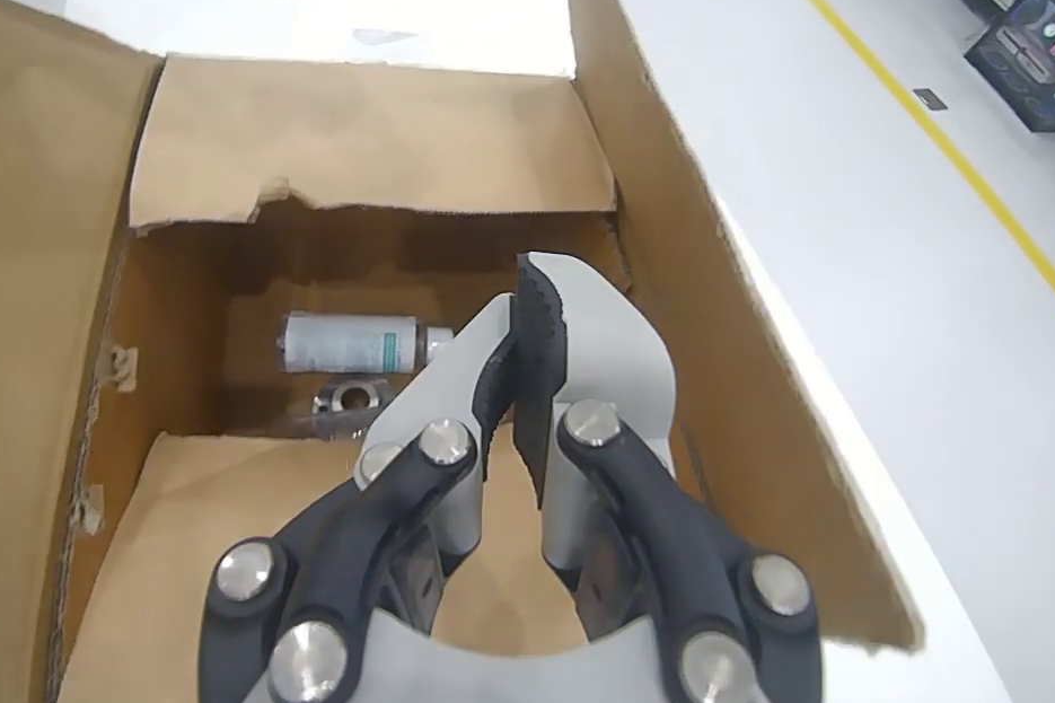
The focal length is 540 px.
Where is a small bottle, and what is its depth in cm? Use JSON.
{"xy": [316, 342], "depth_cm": 34.8}
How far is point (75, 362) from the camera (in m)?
0.20
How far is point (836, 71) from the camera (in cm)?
191.0
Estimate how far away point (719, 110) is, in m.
1.65
